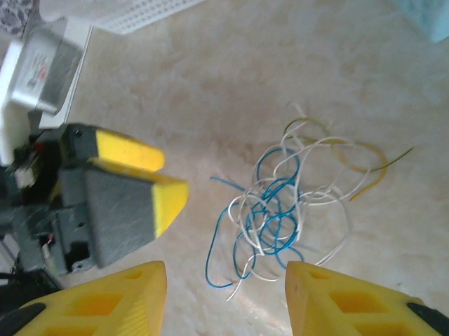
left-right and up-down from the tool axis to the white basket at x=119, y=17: left: 13.8 cm, then up: 9.9 cm
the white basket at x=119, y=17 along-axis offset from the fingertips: 34.5 cm
